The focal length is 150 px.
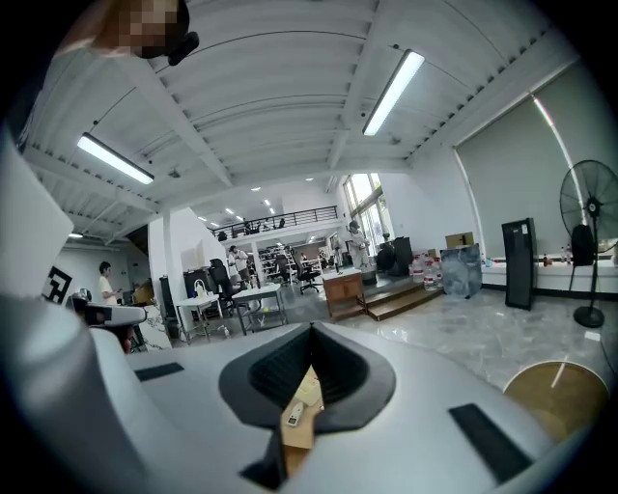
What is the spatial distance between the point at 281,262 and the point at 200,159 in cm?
368.3

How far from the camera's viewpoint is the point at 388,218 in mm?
4490

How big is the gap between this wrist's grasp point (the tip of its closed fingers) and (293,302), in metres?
2.84

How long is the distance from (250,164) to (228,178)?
45.5cm

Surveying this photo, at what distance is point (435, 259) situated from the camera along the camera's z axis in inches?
88.63

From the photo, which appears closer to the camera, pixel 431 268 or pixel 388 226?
pixel 431 268

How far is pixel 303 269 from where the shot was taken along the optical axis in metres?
3.52

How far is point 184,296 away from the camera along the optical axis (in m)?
2.28

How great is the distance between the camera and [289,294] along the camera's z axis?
348.4cm

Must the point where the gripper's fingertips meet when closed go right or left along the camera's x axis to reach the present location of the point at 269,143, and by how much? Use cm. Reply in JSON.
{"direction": "left", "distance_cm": 60.8}

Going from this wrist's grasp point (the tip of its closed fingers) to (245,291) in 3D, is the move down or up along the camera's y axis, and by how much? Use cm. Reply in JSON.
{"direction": "down", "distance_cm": 60.4}

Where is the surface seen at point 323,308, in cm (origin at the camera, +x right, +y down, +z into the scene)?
(18.9, 100.9, 249.5)

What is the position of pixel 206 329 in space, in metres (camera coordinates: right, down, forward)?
(-1.622, 1.195, 1.794)

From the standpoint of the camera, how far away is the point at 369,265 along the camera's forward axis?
9.647 ft

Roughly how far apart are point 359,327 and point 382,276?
6.241ft

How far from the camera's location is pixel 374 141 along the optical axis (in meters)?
2.10

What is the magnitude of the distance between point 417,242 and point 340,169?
251.4 cm

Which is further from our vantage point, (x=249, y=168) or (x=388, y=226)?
(x=388, y=226)

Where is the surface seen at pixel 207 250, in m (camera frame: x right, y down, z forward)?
(-2.911, -0.029, 3.551)

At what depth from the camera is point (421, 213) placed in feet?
9.22

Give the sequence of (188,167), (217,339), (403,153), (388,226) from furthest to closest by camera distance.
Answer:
1. (388,226)
2. (403,153)
3. (217,339)
4. (188,167)

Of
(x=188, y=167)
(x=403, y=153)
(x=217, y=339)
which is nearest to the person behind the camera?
(x=188, y=167)

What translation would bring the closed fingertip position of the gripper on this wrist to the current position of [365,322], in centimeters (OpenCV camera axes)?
(79.6, 100.9, 187.8)

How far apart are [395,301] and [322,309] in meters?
1.28

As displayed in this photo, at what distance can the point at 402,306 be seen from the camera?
6.527 ft

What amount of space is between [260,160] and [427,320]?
347.0 cm

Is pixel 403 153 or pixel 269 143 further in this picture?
pixel 403 153
